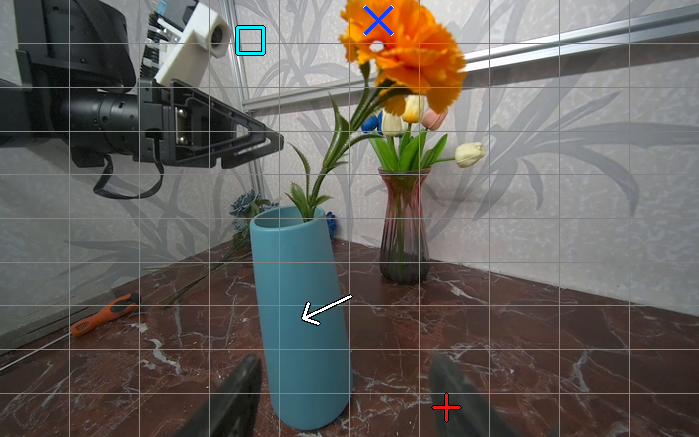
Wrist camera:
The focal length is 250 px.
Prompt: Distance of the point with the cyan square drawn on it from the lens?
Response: 792 mm

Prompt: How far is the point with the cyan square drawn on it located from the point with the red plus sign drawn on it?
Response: 982 mm

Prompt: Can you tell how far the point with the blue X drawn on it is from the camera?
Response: 129 mm

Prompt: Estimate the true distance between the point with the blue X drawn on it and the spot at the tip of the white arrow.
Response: 216 mm

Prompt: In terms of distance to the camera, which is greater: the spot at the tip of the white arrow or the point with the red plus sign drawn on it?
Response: the spot at the tip of the white arrow

